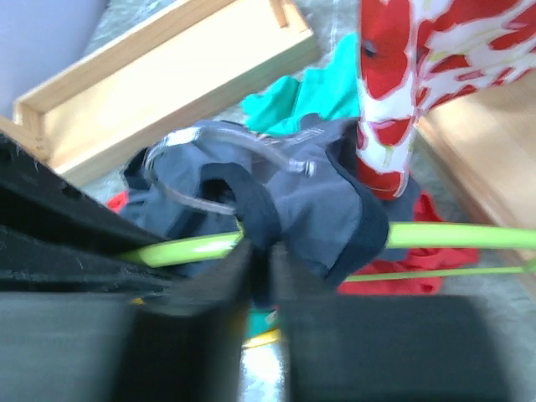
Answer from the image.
Q1. Along the approach direction, how far is the red garment near (421,259) past the fingertips? [centimeters]
A1. 8.2 centimeters

Q2. Should the hand be moved left or right to match up with the red garment near (421,259)?
A2. right

